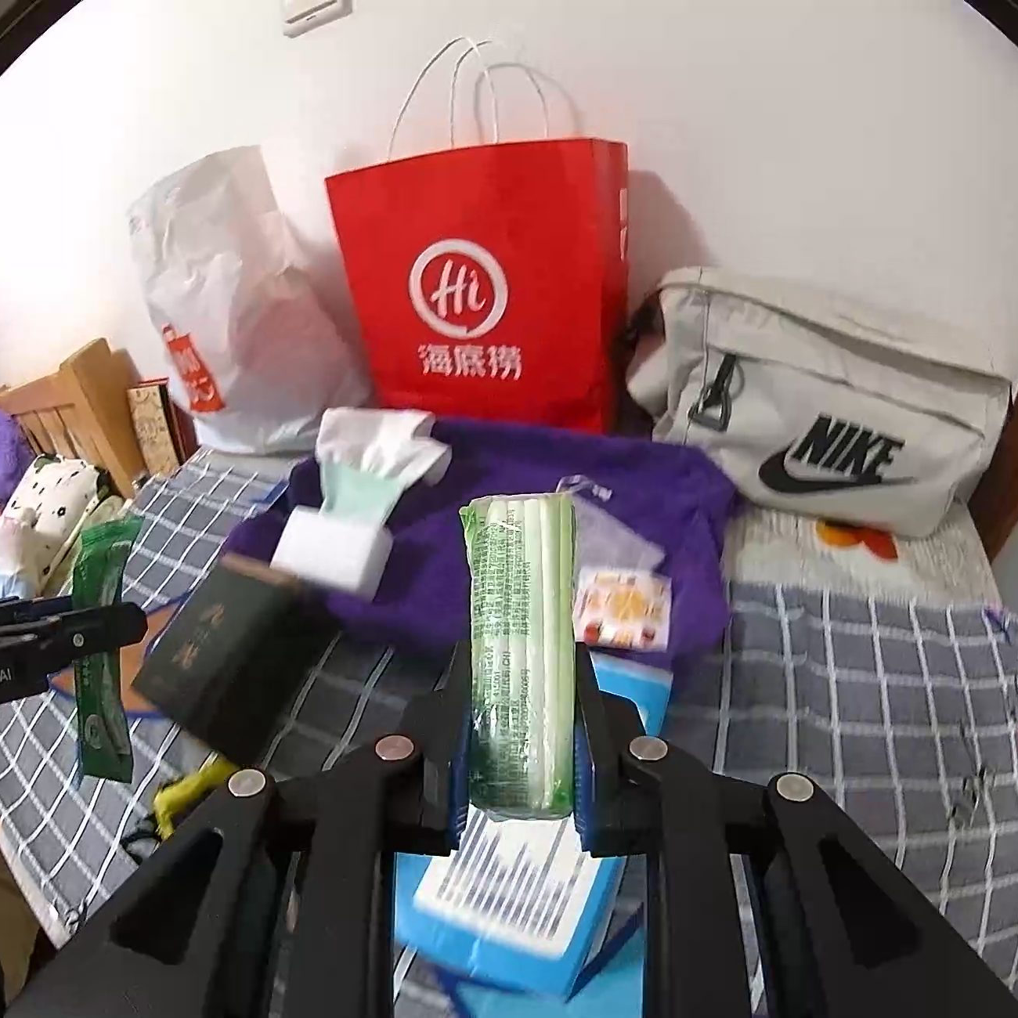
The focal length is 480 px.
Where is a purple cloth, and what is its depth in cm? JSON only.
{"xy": [670, 492], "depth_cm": 36.2}
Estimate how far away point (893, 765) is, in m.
0.203
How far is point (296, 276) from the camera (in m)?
0.408
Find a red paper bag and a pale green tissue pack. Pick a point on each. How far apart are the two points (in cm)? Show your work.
Red paper bag: at (483, 259), depth ≈ 32.3 cm
Pale green tissue pack: at (518, 539), depth ≈ 10.9 cm
Gap in the image plane ≈ 21.1 cm
Depth gap = 32.3 − 10.9 = 21.4 cm
Distance = √(gap in the image plane² + depth gap²) = √(21.1² + 21.4²) = 30.1 cm
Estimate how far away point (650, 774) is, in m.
0.069
